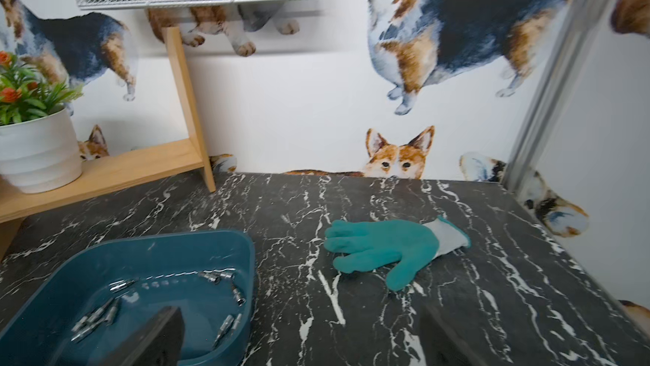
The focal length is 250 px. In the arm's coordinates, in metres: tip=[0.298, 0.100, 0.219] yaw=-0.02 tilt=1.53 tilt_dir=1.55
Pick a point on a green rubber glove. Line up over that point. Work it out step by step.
Green rubber glove: at (378, 243)
Going straight down, the gripper lands: below the picture
Error right in the picture ≈ 0.107 m
Error up in the picture ≈ 0.234 m
Picture right, in the arm's axes = (cos(yaw), sin(yaw)) = (cos(-0.02), sin(-0.02)) = (1.000, -0.020)
Picture up, in the arm's axes = (-sin(yaw), cos(yaw)) = (0.020, 1.000)
Move = error right × picture right + error up × picture up = 0.107 × (1.000, -0.020) + 0.234 × (0.020, 1.000) = (0.112, 0.232) m
Goal = tip + move = (0.298, 0.100) + (0.112, 0.232) = (0.410, 0.332) m
Length of the move = √(0.112² + 0.232²) = 0.258 m
Lined up already (within 0.02 m)? 0.258 ≥ 0.02, so no
